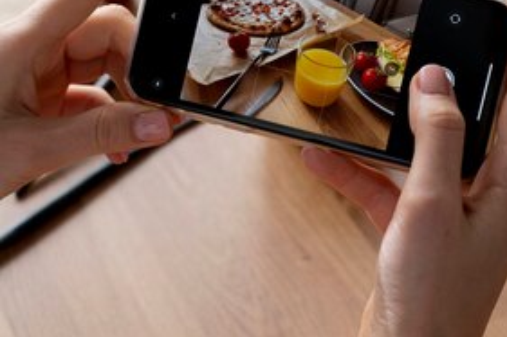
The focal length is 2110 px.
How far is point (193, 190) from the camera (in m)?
1.02
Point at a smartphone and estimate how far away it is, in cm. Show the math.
Pixel: (313, 42)
Edges: (139, 13), (504, 74)
Span in the image = √((504 - 139)² + (74 - 13)²) = 370 px
Physical span ≈ 15.3 cm
Depth = focal length · physical span / span in the image = 2110 · 15.3 / 370 = 87.3 cm
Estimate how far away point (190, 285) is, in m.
0.97
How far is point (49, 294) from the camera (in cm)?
95.3
